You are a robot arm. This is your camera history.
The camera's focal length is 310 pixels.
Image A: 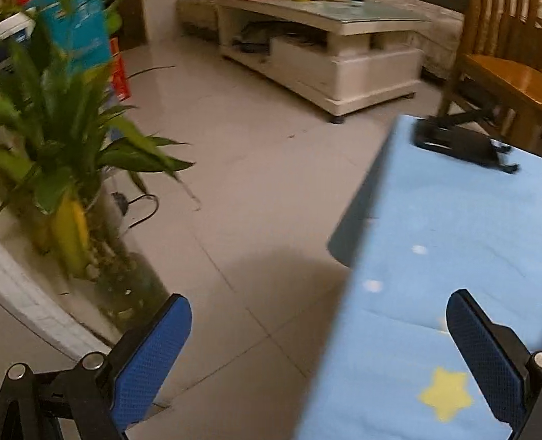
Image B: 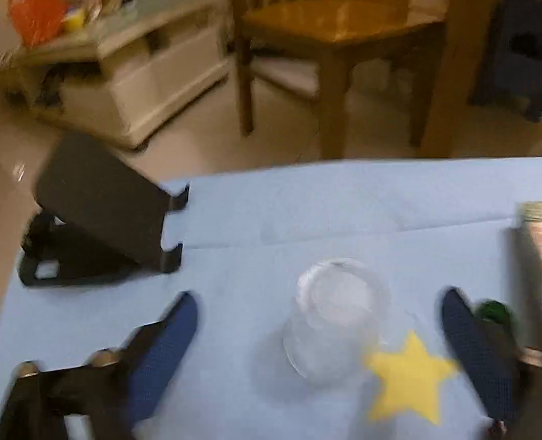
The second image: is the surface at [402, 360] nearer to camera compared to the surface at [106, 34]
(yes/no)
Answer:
Yes
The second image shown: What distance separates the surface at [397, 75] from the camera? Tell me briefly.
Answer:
Close to 1240mm.
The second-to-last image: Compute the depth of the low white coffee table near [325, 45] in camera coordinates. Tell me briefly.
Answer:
Around 1203mm.
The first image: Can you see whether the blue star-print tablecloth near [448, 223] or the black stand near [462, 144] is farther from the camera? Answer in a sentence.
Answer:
The black stand is further.
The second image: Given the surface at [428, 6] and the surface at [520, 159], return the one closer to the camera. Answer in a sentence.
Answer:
That would be the surface at [520, 159].
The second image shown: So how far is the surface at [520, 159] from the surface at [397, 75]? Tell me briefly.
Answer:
Around 1258mm.
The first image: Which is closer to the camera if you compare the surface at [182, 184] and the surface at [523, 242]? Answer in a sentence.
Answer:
It's the surface at [523, 242].
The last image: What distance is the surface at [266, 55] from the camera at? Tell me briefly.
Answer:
1472mm, roughly.
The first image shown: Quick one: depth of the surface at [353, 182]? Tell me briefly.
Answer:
1004mm from the camera.
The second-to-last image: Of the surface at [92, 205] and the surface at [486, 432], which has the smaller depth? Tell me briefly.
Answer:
the surface at [486, 432]
